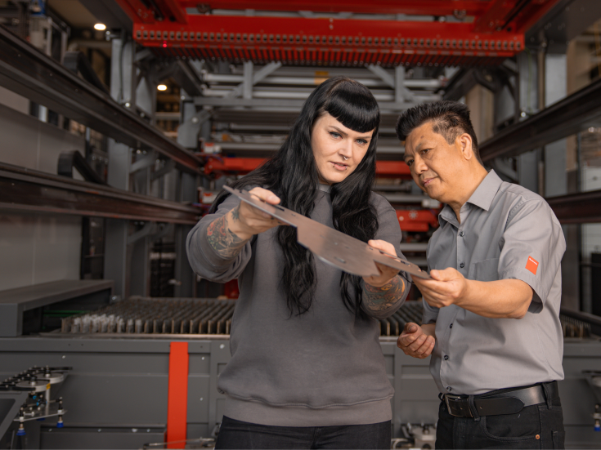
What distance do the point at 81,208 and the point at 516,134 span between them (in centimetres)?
258

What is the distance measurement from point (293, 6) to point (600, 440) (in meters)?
2.97

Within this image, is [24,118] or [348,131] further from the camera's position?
[24,118]

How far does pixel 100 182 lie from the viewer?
3166mm

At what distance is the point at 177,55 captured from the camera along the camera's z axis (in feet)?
10.7

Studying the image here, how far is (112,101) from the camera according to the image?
106 inches

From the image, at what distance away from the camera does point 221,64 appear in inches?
209

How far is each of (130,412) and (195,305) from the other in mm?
866

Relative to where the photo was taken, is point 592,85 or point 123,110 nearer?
point 592,85

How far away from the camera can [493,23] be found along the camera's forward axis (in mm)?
2858

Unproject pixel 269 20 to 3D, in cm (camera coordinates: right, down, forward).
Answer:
(-19, -129, 300)

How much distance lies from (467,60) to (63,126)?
13.1 ft

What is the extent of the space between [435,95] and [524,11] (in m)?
1.86

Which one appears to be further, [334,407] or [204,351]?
[204,351]

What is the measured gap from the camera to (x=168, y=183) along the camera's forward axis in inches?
254

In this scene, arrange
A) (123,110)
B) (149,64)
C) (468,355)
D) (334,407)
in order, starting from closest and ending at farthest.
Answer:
1. (334,407)
2. (468,355)
3. (123,110)
4. (149,64)

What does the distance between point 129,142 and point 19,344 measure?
4.69ft

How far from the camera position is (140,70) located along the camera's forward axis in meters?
3.51

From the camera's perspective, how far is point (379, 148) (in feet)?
13.8

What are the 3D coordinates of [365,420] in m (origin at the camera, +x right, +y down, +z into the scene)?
(0.15, 0.44, 1.05)

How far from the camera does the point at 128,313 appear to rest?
279cm

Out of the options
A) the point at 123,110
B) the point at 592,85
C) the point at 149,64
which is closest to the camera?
the point at 592,85

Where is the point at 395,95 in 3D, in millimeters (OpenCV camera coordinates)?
(879, -1203, 4361)
